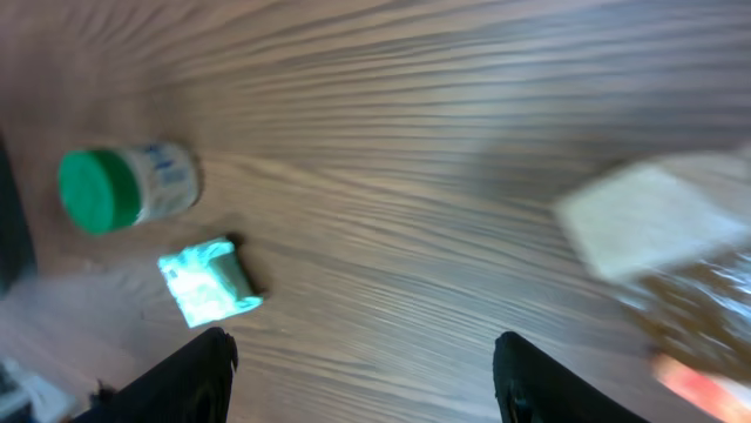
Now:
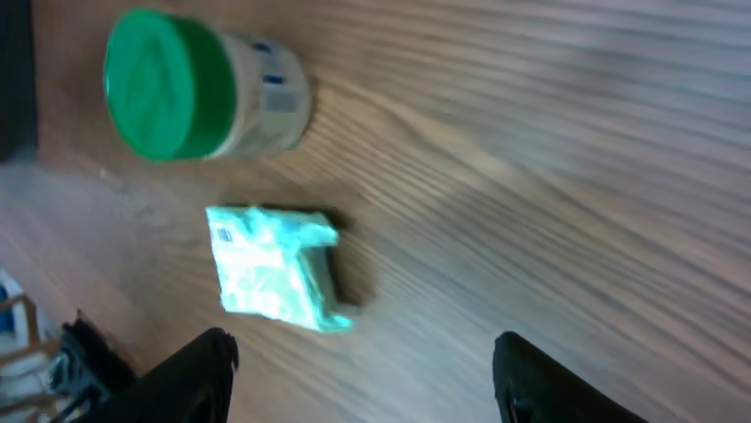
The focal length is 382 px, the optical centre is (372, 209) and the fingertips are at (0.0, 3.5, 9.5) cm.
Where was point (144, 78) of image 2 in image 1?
[83, 189]
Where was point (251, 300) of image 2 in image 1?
[202, 312]
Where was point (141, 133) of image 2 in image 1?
[90, 220]
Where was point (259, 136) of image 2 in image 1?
[164, 201]
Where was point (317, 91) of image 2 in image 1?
[200, 164]
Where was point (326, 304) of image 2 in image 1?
[240, 293]
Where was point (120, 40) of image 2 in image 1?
[66, 172]
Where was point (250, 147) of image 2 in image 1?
[160, 209]
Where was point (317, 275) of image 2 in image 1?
[228, 274]
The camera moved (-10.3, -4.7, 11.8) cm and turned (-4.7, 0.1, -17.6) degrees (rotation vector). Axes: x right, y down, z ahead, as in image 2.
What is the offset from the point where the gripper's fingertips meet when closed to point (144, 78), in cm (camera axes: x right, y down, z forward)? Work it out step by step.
In image 1: (83, 189)
Lens distortion: too large to triangulate
Estimated depth ≈ 16.9 cm
Right of the camera ≈ -10.2 cm
Down from the camera ≈ -5.9 cm
Offset = (right, down, depth) − fingertips = (-10.2, -5.9, 16.9) − (0.0, 3.5, 9.5) = (-10.2, -9.4, 7.4) cm
Would the fingertips close on that exact spot? no
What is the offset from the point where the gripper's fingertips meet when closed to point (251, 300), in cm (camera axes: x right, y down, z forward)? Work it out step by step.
In image 1: (202, 312)
Lens distortion: small
Without the rotation = (202, 312) rotated by (4.7, -0.1, 17.6) degrees = (185, 224)
Parallax in y = 224 − 300 = -76 px
Pixels from centre = 224 − 209 = 15 px
Depth = (focal length × move down − pixels from centre × move ahead) ÷ parallax = (382 × (-4.7) − 15 × 11.8) ÷ (-76) = (-1795.4 − 177) ÷ (-76) = -1972.4 ÷ (-76) = 26.0 cm
Right of the camera = (x − centre x) × depth ÷ focal length = (251 − 372) × 26.0 ÷ 382 = -8.2 cm
Down from the camera = (y − centre y) × depth ÷ focal length = (300 − 209) × 26.0 ÷ 382 = 6.2 cm
Offset = (right, down, depth) − fingertips = (-8.2, 6.2, 26.0) − (0.0, 3.5, 9.5) = (-8.2, 2.7, 16.5) cm
Would the fingertips close on that exact spot? no
